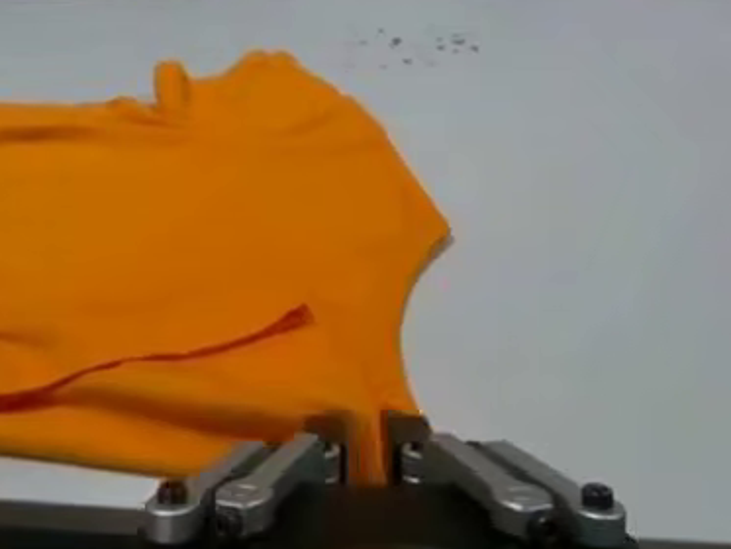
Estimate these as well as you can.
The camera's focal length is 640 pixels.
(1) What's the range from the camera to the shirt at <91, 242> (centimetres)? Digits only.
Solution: 36.9
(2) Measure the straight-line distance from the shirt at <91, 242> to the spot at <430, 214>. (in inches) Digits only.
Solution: 7.9
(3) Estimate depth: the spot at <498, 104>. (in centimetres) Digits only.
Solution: 48.8
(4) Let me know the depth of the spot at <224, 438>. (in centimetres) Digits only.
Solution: 27.2
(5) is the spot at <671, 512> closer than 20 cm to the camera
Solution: No
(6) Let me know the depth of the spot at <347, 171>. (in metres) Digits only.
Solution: 0.415
